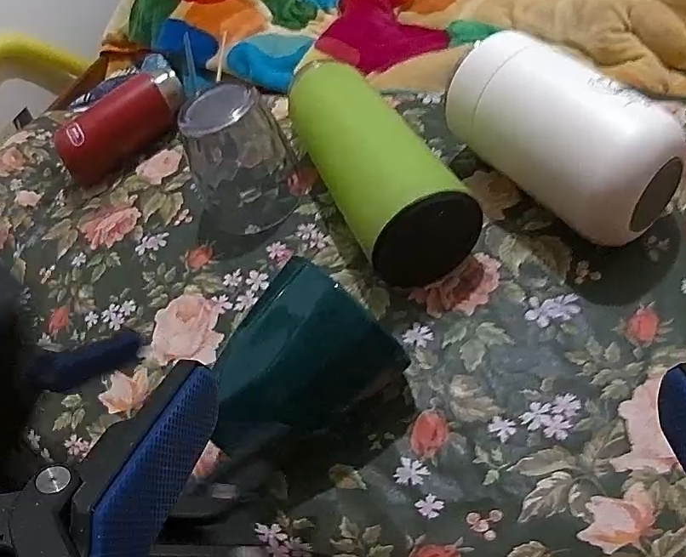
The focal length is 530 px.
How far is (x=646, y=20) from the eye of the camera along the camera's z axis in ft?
1.629

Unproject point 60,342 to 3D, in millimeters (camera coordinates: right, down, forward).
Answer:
(-202, 49, 335)

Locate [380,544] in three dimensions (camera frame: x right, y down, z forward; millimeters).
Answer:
(12, 121, 217)

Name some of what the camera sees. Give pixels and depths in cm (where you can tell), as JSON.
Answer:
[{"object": "teal cup", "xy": [305, 349], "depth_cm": 20.8}, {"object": "red flask", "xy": [118, 127], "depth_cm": 41.2}, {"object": "clear upturned glass", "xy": [242, 161]}, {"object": "green bottle", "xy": [382, 170], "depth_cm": 26.6}, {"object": "colourful blanket", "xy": [450, 0], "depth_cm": 66.0}, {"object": "white canister", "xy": [569, 144], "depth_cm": 23.6}]

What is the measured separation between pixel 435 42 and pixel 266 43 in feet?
0.766

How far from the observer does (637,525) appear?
0.615ft

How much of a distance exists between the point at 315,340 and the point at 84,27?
1.703 metres

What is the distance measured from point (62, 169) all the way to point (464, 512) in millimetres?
584

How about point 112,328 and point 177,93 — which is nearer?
point 112,328

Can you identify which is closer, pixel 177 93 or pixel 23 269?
pixel 23 269

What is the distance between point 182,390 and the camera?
107 millimetres

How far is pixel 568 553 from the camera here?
0.191 metres

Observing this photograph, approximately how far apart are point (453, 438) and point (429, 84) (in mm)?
413

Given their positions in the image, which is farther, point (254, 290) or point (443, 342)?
point (254, 290)

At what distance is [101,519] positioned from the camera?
7.4cm

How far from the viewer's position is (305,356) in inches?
8.21

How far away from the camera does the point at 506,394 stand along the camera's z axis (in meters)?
0.243

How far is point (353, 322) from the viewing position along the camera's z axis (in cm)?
21.1
